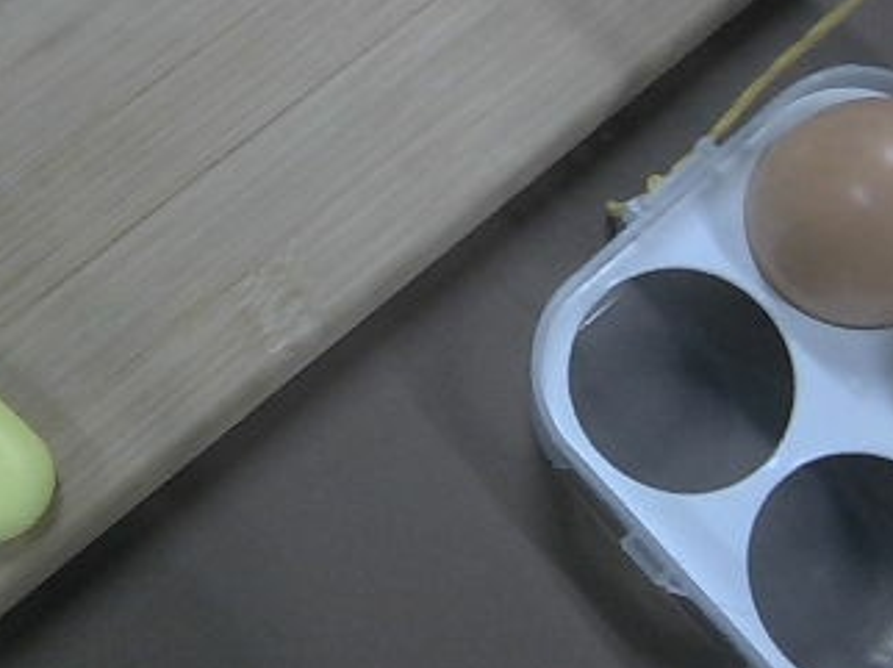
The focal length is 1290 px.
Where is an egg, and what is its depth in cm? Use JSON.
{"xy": [872, 200], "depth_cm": 22.8}
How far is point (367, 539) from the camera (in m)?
0.264
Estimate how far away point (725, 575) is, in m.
0.232
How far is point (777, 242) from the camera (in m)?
0.241
